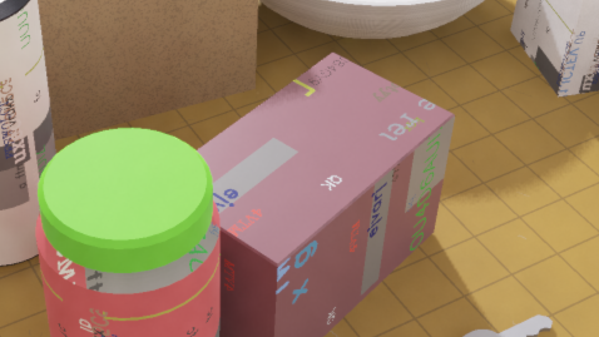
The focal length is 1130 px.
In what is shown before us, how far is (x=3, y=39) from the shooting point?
1.343 feet

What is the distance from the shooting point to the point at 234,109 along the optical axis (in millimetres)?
576

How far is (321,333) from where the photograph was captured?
466 mm

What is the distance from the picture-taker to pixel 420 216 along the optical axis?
0.494 metres

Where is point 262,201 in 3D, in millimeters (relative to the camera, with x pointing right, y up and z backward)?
(-14, -12, -426)

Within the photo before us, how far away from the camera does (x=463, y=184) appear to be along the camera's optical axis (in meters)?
0.543

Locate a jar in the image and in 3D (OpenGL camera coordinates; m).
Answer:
(132, 286), at (-0.053, -0.037, -0.358)

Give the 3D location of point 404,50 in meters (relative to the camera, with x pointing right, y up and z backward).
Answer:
(0.057, 0.064, -0.620)

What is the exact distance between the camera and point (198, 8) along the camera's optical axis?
0.538 metres

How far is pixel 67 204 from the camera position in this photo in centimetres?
35.7

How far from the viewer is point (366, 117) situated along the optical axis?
0.466 m
